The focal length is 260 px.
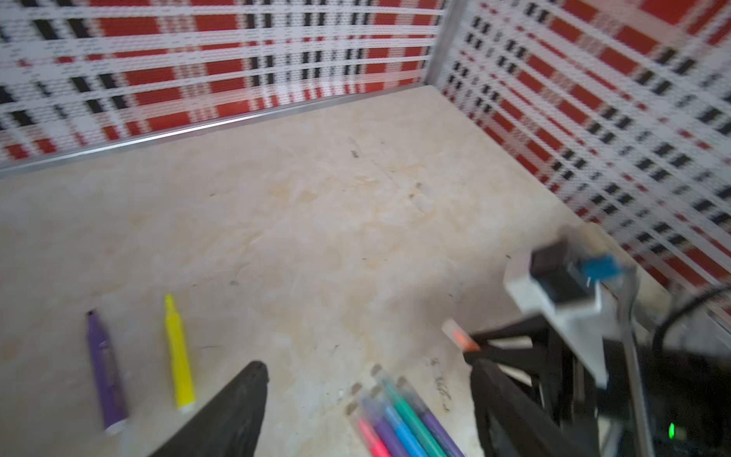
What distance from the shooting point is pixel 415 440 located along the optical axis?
286mm

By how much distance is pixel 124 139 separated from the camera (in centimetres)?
44.4

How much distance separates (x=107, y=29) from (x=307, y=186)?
0.322 meters

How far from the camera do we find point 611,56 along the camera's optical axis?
1.615 feet

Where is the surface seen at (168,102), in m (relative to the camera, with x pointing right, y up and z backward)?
(-0.345, 0.207, -0.460)

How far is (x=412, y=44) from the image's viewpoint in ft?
2.249

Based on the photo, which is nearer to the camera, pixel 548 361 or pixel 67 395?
pixel 548 361

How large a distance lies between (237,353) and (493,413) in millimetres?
298

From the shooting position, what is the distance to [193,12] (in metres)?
0.392

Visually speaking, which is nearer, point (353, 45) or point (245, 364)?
point (245, 364)

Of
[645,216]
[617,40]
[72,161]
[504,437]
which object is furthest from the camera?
[645,216]

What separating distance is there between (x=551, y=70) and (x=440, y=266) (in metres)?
0.503

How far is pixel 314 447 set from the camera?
270mm

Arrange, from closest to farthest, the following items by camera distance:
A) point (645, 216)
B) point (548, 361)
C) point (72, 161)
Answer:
point (548, 361), point (72, 161), point (645, 216)

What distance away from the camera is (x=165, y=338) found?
291 mm

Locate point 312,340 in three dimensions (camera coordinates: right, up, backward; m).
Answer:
(-0.065, -0.130, -0.325)

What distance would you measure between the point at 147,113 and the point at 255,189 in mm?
236

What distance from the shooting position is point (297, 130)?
0.525 metres

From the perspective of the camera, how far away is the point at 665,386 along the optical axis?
0.565ft

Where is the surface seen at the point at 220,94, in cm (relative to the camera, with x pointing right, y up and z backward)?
(-27.8, 24.0, -50.2)

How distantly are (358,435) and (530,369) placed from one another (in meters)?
0.189

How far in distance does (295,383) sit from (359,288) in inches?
5.32
